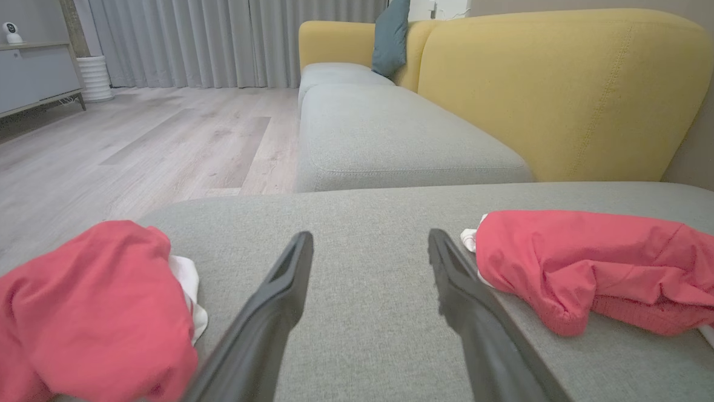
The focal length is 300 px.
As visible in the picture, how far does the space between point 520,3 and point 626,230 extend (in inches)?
54.37

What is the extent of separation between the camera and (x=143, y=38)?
315.5 centimetres

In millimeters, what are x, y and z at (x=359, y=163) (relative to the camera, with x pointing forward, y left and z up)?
(648, -6, 81)

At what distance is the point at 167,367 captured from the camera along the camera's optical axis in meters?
0.166

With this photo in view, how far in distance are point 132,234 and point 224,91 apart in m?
3.482

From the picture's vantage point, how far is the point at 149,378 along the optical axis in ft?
0.537

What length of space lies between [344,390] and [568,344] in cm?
18.0

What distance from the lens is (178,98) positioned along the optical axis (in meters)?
2.871

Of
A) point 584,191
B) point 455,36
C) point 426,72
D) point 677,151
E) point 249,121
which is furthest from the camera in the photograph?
point 249,121

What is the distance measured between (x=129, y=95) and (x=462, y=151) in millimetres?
3479

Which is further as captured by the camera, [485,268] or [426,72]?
[426,72]

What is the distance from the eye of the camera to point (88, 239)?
220mm

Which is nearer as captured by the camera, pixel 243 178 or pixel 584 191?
pixel 584 191

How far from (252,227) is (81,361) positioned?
21.0cm

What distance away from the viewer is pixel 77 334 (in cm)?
18.1

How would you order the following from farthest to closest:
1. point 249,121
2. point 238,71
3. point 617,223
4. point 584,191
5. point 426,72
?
point 238,71 > point 249,121 > point 426,72 > point 584,191 > point 617,223

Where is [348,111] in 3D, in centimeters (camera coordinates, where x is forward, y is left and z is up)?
(95.9, 2.6, 28.4)

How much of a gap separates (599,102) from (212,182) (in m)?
1.360

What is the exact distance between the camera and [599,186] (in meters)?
0.506

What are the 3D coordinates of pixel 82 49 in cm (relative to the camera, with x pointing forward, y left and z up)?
(257.3, 237.8, 131.6)

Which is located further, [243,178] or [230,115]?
[230,115]

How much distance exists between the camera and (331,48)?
8.720ft

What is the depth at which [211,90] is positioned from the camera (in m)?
3.289
